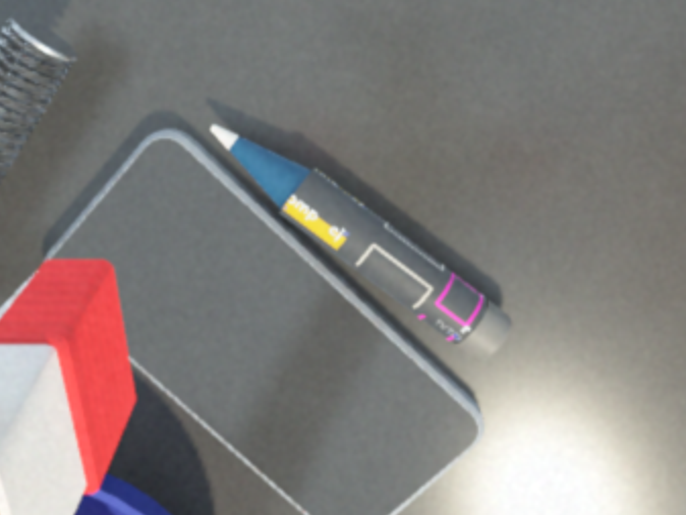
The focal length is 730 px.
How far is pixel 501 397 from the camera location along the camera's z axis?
23.6cm

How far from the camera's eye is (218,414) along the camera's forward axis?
0.24m

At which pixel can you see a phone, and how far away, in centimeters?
(269,340), 22.9 centimeters

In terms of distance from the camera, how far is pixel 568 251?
0.22 m

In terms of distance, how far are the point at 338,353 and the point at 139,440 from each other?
80 mm

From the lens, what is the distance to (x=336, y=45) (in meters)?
0.21

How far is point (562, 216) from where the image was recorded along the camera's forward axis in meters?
0.22

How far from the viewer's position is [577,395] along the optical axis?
23.4 cm

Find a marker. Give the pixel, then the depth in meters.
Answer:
[375,249], 0.209 meters

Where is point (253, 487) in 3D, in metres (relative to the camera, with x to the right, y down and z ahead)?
(-0.031, 0.080, 0.252)

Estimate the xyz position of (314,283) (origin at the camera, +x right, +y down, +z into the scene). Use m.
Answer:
(-0.009, 0.008, 0.222)

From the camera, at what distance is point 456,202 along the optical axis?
221 mm

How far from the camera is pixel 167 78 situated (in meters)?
0.22
